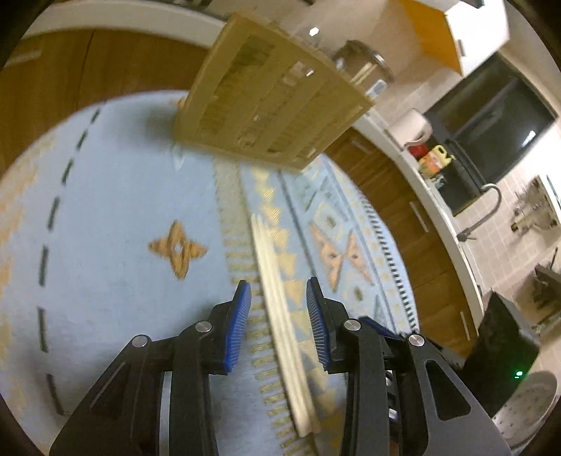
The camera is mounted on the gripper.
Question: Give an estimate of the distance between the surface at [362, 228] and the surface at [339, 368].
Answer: around 28.3 centimeters

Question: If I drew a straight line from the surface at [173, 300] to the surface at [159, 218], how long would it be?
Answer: around 6.1 centimeters

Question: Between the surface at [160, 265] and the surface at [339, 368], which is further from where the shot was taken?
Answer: the surface at [160, 265]

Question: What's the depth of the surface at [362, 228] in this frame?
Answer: around 32.3 centimeters

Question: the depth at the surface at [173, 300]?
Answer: around 12.1 centimeters

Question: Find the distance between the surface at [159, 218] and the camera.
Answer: around 14.2 centimeters

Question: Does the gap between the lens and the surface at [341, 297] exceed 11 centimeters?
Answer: yes

